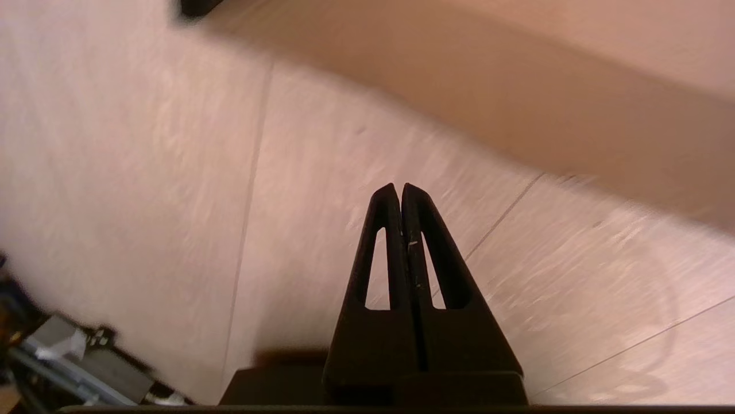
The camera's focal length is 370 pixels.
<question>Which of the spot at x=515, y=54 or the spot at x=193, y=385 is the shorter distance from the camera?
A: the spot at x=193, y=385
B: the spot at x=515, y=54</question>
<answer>B</answer>
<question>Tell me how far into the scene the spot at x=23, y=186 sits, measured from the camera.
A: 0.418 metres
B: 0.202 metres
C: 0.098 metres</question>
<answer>A</answer>
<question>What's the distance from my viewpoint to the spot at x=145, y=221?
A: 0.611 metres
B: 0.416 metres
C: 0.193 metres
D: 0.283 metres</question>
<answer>B</answer>
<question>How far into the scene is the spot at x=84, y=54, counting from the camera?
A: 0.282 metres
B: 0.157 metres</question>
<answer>A</answer>
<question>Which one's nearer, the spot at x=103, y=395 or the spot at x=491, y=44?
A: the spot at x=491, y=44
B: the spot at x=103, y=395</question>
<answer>A</answer>
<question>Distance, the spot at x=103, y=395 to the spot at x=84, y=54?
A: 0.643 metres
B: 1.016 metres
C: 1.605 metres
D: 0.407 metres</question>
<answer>A</answer>
